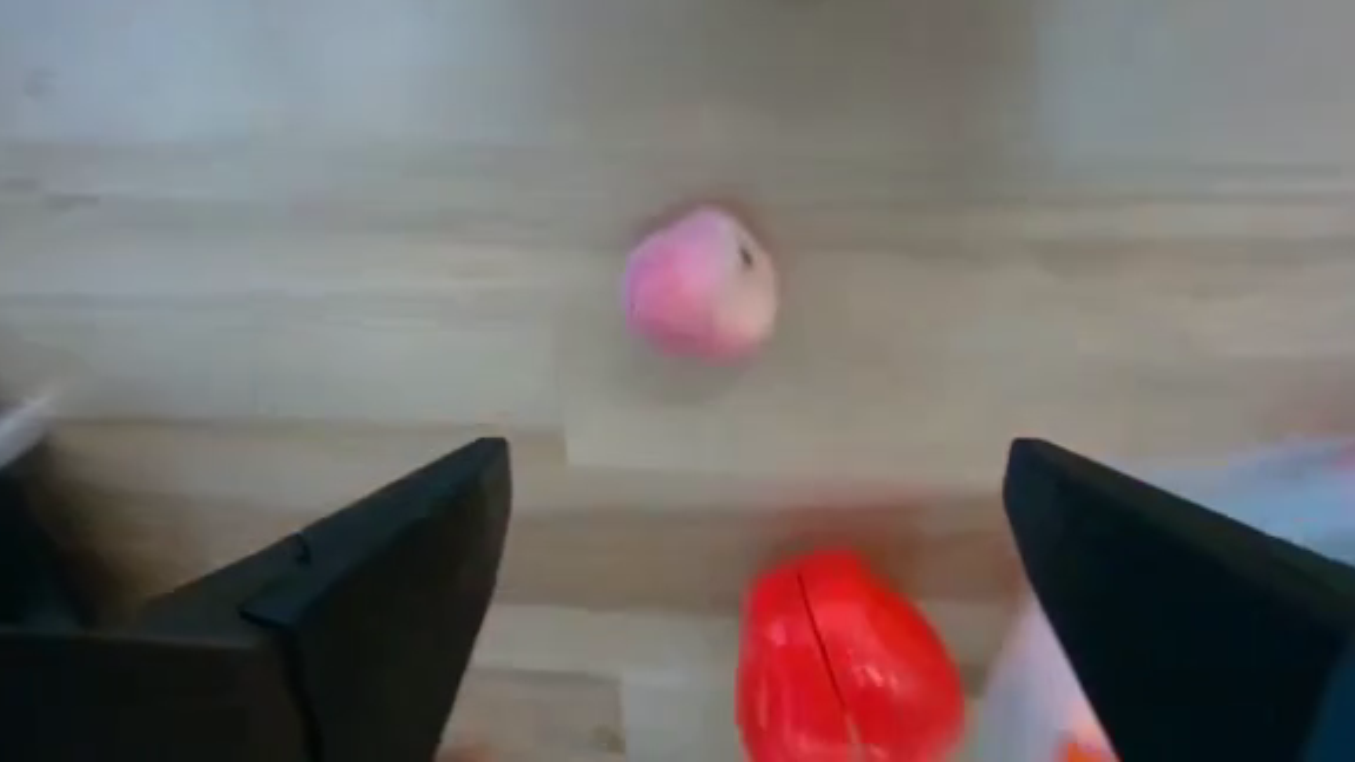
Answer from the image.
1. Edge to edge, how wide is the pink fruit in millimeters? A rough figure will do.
33
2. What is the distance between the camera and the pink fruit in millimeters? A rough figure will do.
158
